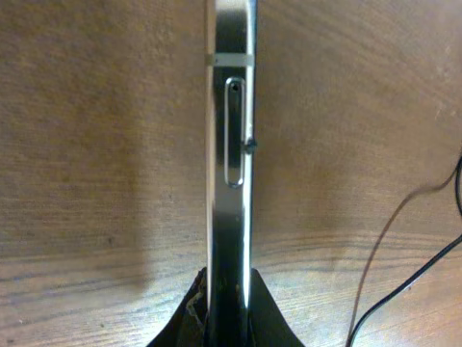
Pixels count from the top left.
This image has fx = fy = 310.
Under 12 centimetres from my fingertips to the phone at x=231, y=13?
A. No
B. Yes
B. Yes
